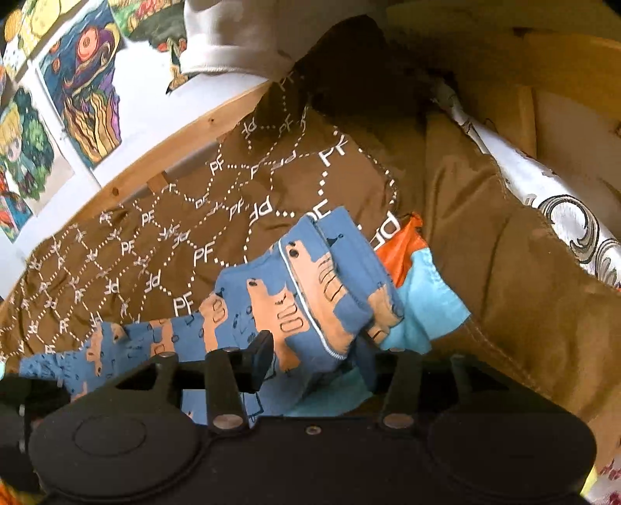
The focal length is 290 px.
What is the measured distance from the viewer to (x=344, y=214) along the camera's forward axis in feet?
0.728

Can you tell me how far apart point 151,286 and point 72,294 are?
27.1 cm

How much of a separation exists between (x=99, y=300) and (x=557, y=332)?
586 mm

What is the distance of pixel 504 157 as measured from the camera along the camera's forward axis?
0.686ft

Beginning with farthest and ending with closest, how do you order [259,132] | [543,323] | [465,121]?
[259,132], [465,121], [543,323]

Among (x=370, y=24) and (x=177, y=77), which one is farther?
(x=177, y=77)

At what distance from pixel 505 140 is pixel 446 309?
0.211 m

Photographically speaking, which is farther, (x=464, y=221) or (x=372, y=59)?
(x=372, y=59)

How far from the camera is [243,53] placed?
0.223 m

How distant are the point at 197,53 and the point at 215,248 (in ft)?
0.729

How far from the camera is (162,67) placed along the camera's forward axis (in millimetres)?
435

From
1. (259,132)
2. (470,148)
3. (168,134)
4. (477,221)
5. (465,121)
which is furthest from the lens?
(168,134)

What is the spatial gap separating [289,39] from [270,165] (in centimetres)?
16.1

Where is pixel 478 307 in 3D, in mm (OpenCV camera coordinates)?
(81, 19, 127)

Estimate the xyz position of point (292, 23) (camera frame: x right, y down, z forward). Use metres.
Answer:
(-0.027, -0.289, 0.250)

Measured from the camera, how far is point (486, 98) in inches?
9.11

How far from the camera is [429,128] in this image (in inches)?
9.15

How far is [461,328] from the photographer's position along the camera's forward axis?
12.5 cm

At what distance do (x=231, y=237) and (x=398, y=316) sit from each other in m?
0.227

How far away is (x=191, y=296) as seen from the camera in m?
0.329

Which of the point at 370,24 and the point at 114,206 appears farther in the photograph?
the point at 114,206

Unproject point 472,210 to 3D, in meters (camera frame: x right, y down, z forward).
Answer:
(0.107, -0.040, 0.174)

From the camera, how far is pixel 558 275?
0.332 ft
